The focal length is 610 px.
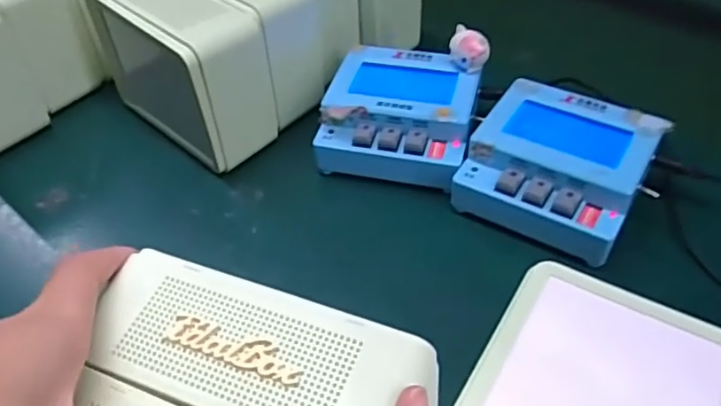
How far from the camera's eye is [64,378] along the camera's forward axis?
0.192 meters

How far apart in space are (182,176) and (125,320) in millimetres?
218

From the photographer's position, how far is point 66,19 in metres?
0.476

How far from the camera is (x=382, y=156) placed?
40.9 centimetres

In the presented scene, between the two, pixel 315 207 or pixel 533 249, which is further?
pixel 315 207

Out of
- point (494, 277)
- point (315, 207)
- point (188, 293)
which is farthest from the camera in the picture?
point (315, 207)

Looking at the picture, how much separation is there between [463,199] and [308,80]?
0.155m

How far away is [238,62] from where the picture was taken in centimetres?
40.0

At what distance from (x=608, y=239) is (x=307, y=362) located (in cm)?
20.3

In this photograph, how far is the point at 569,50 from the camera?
3.087 feet

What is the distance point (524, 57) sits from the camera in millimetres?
988

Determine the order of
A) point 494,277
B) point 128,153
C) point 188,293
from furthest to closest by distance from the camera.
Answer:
point 128,153, point 494,277, point 188,293

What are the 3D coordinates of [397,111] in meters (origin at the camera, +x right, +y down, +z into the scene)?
(0.025, -0.061, 0.410)

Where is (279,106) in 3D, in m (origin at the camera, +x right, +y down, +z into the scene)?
(-0.060, -0.071, 0.453)

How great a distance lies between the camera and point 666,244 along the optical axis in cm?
38.3

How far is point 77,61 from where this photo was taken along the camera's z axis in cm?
49.8

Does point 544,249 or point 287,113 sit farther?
point 287,113

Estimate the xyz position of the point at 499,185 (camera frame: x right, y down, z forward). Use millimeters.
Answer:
(84, -10, 373)

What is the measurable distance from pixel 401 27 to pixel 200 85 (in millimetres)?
193

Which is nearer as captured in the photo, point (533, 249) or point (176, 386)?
point (176, 386)

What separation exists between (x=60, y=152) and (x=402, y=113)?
0.267 meters

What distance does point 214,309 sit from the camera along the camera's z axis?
0.237 metres

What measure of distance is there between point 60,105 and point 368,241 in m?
0.283
